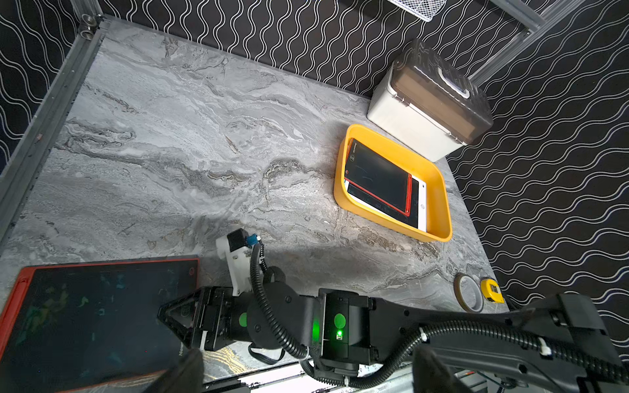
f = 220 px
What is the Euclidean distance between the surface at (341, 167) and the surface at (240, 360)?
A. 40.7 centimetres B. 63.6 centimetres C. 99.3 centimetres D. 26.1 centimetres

A.

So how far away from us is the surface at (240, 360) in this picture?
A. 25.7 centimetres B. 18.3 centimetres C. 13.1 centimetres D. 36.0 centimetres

D.

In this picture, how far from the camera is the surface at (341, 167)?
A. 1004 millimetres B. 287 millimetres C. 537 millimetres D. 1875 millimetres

C.

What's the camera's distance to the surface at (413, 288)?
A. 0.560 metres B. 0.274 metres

A.

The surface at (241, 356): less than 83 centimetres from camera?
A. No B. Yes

B.

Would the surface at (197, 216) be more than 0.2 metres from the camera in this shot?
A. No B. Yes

B.

